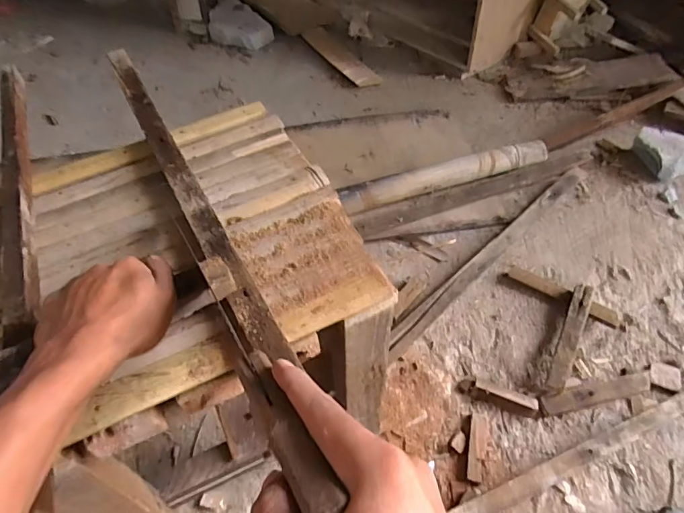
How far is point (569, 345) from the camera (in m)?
0.832
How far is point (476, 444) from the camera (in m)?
0.757
